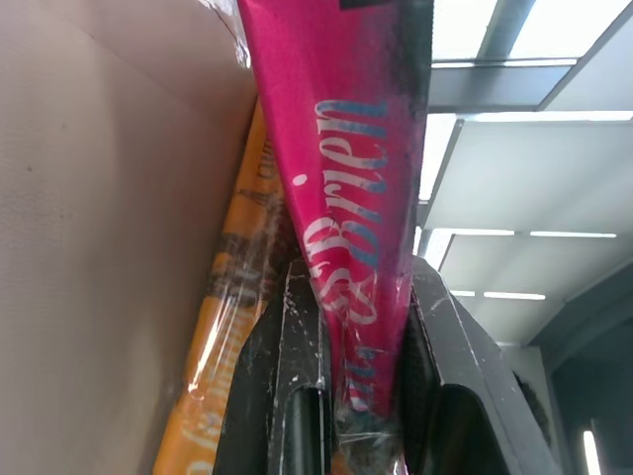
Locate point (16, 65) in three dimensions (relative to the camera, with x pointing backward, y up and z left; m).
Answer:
(-0.063, 0.028, 0.049)

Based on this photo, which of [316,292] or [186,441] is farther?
[186,441]

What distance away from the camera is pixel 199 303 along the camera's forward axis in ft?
0.34

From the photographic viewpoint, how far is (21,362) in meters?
0.06

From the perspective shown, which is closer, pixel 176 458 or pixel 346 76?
pixel 346 76

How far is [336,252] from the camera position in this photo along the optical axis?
2.50 inches

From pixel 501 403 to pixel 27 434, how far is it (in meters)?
0.08

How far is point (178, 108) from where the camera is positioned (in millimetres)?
96

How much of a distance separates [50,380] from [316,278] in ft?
0.17

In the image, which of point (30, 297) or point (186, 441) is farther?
point (186, 441)

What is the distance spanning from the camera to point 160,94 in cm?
9.2

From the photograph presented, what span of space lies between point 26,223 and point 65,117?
0.02m

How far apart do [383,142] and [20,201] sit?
0.06 m

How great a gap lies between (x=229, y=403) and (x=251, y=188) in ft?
0.19

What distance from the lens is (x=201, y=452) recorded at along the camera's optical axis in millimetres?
91

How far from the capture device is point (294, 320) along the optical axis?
0.07 metres

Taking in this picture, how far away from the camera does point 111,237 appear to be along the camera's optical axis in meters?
0.08

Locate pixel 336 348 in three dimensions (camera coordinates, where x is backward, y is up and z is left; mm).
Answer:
(-68, -19, -4)

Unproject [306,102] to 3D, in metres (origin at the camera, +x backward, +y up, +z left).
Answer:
(-0.057, 0.020, 0.002)

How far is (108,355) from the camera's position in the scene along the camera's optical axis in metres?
0.08

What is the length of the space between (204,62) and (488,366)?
0.328 ft
